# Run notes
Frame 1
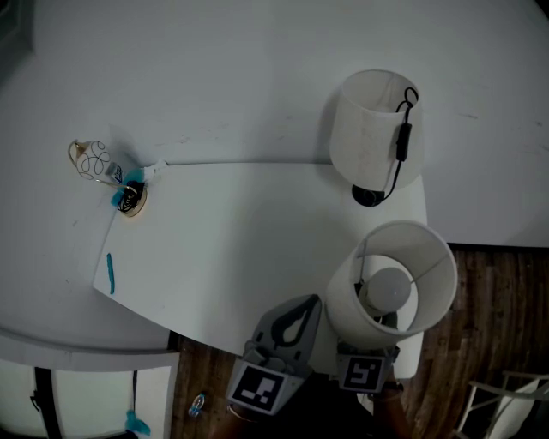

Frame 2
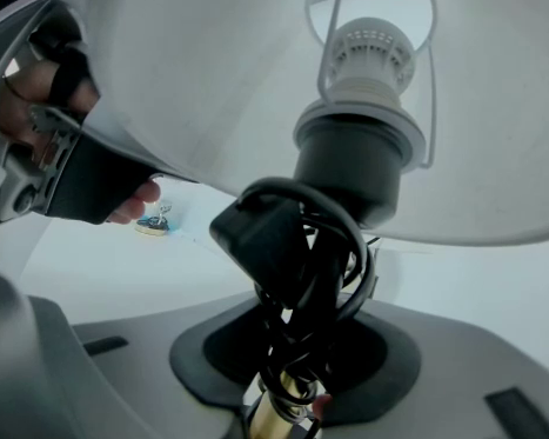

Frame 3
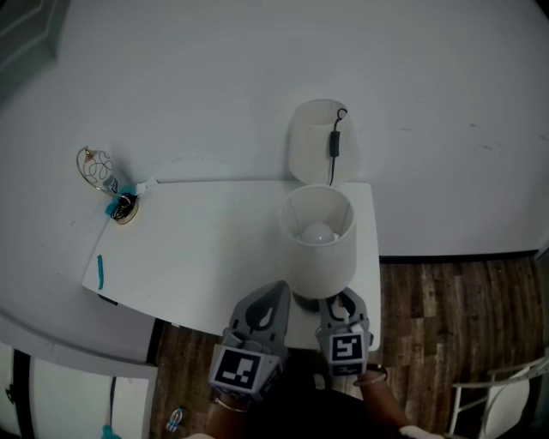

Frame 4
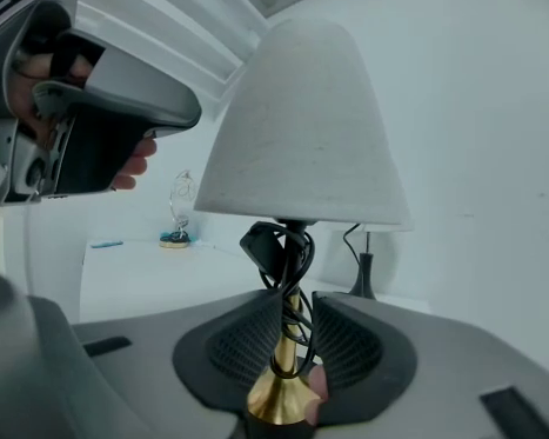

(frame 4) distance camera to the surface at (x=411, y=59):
381 mm.
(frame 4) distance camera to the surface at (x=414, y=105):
401 mm.
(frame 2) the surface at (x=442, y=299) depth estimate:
314 mm.
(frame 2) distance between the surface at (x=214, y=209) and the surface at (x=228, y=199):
100 mm.
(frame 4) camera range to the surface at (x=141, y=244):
829 mm.
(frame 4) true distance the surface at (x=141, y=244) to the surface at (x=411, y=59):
1452 mm.
